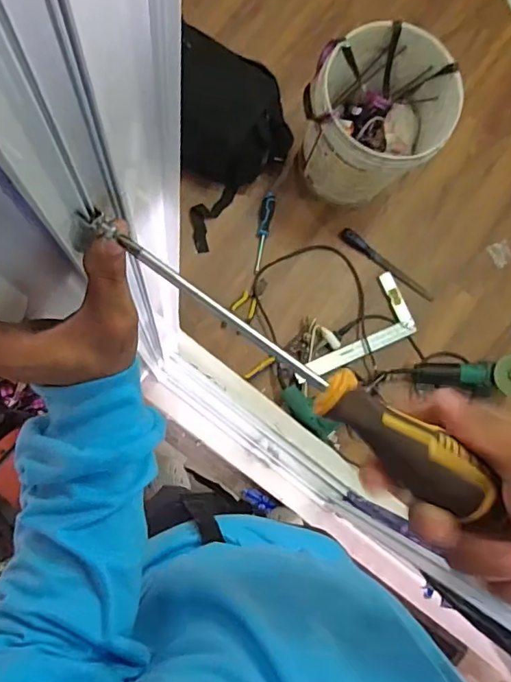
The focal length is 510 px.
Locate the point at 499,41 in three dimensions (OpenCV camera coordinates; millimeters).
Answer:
(720, -882, 1602)

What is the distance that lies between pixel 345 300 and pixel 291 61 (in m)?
0.704

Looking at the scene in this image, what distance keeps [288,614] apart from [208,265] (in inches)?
43.53

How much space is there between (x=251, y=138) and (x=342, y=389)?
47.34 inches

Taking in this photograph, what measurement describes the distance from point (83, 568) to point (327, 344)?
1.104 meters

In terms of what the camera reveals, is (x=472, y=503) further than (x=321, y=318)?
No

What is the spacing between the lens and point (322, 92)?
1.122 m

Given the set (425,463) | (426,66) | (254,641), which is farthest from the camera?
(426,66)

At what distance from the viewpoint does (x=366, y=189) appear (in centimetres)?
136.4

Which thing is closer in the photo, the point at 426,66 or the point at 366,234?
the point at 426,66

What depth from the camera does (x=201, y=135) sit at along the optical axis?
4.472 ft

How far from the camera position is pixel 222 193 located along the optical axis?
1420 mm

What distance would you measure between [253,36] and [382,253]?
2.370 feet

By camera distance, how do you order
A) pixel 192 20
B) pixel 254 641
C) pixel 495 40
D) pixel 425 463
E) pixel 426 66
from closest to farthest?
pixel 425 463
pixel 254 641
pixel 426 66
pixel 192 20
pixel 495 40

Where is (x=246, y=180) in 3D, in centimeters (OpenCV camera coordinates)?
(-2.5, -42.3, 137.8)

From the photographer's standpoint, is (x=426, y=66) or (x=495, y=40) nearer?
(x=426, y=66)

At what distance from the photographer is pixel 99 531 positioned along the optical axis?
1.013 feet

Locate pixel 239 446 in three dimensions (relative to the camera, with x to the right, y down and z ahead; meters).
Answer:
(-0.042, 0.270, 1.287)

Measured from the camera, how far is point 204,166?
1.394m

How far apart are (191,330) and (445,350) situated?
71.9 centimetres

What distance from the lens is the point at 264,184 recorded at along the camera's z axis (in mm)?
1394

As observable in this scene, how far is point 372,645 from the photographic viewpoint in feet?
0.951

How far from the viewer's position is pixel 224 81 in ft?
4.106
